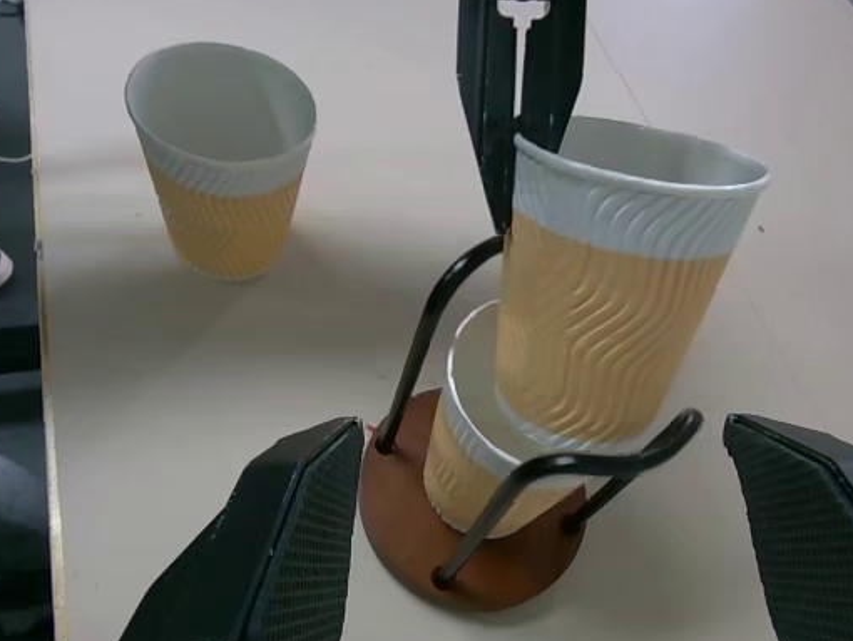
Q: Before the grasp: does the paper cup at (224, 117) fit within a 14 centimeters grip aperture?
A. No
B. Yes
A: B. Yes
